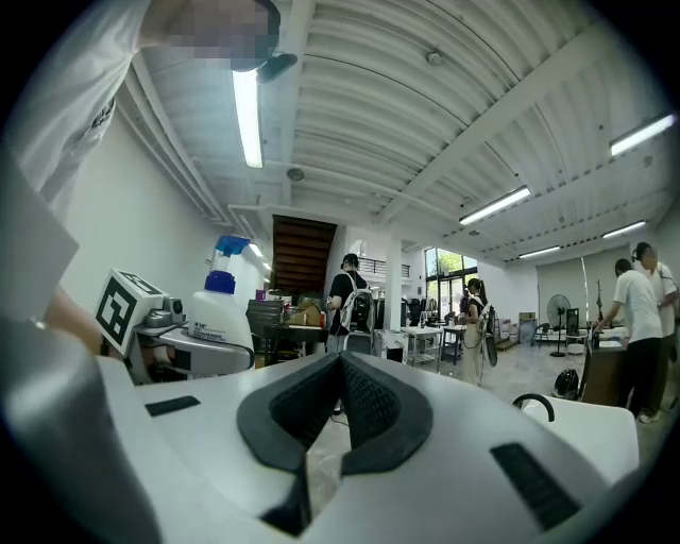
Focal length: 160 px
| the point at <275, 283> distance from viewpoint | 395.2 cm. |
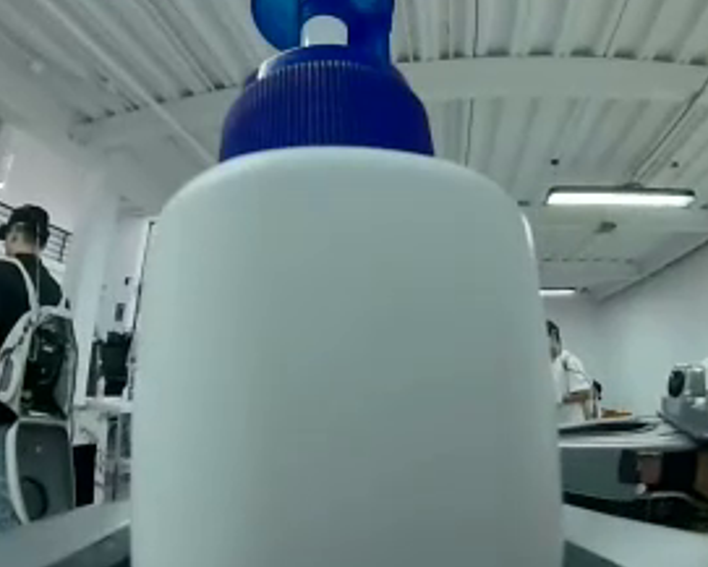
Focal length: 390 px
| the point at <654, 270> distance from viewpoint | 428.6 cm. |
